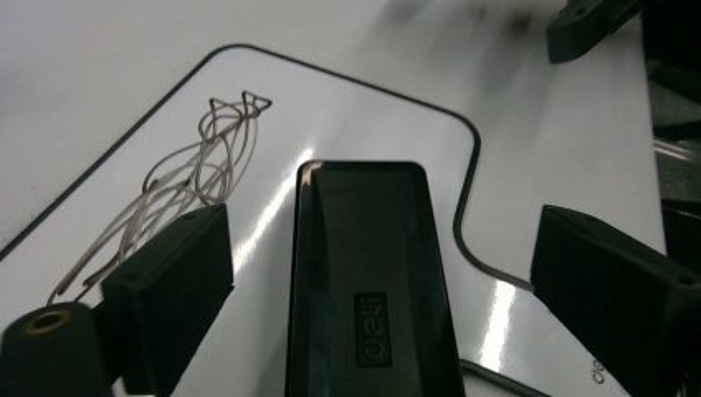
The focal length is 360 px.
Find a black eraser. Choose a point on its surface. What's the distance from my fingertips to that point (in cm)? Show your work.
Where the fingertips would meet: pixel (381, 222), depth ≈ 11.4 cm
Black eraser: pixel (372, 273), depth ≈ 11.2 cm
Ahead = object depth − fingertip depth = 11.2 − 11.4 = -0.2 cm
Right of the fingertips ≈ -0.3 cm
Down from the fingertips ≈ 1.6 cm
Distance = √(ahead² + right² + down²) = √((-0.2)² + (-0.3)² + 1.6²) = 1.6 cm
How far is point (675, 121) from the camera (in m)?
1.066
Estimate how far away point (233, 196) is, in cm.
15.9
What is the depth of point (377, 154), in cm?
17.7
